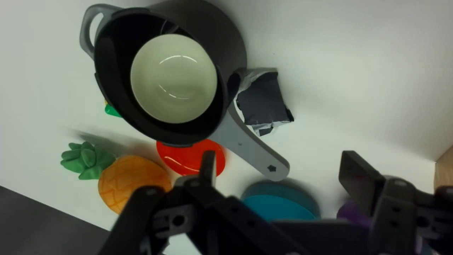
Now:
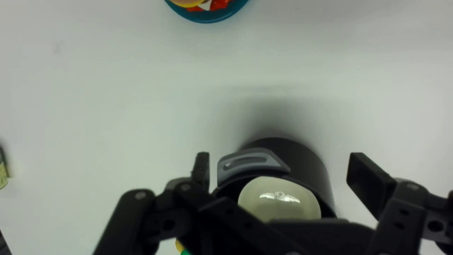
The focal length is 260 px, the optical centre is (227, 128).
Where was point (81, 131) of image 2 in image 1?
out of view
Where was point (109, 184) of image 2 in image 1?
[32, 20]
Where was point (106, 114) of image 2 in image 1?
out of view
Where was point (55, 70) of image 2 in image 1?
out of view
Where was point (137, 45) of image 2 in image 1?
out of view
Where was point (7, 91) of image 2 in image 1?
out of view
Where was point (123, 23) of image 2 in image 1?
out of view
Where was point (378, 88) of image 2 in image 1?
out of view
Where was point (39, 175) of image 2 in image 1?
out of view
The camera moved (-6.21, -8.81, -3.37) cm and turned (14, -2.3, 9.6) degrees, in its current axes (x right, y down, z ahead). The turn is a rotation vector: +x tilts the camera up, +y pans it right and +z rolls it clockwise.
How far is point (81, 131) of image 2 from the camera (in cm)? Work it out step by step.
In image 1: out of view, so can't triangulate
Depth ≈ 33.3 cm
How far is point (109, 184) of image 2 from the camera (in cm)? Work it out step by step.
In image 1: (32, 20)
Lens distortion: small
With the camera's turn undone = (32, 20) rotated by (-14, 2.3, -9.6) degrees = (48, 120)
Parallax in y = 120 - 184 = -64 px
Pixels from centre = 120 - 128 = -8 px
Depth = (focal length * move down - pixels from centre * move ahead) / parallax = (260 * (-8.81) - (-8) * (-3.37)) / (-64) = (-2290.6 - 26.96) / (-64) = -2317.56 / (-64) = 36.2 cm
